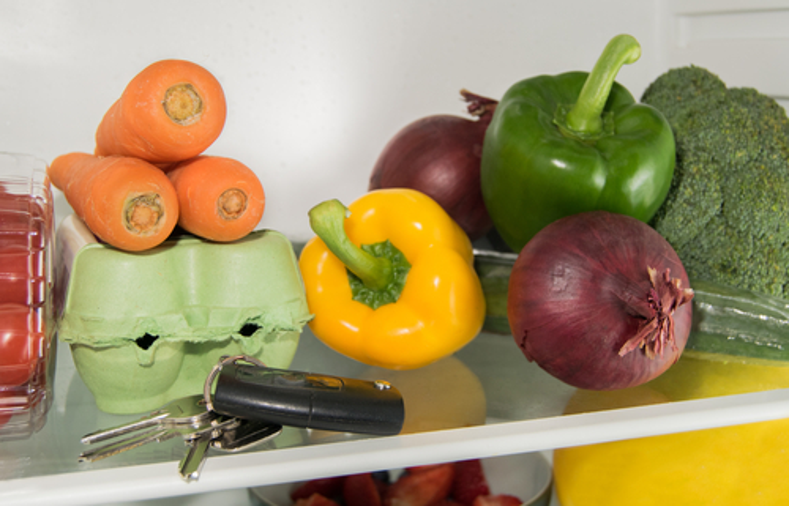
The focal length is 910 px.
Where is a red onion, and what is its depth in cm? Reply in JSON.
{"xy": [600, 301], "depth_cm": 36.4}
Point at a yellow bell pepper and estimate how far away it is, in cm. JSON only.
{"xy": [392, 279], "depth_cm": 43.3}
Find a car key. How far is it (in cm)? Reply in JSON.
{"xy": [308, 399], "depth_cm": 33.1}
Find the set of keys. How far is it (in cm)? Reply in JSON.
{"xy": [256, 413], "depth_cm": 32.9}
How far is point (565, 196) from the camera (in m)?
0.426
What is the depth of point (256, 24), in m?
0.525
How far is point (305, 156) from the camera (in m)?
0.554
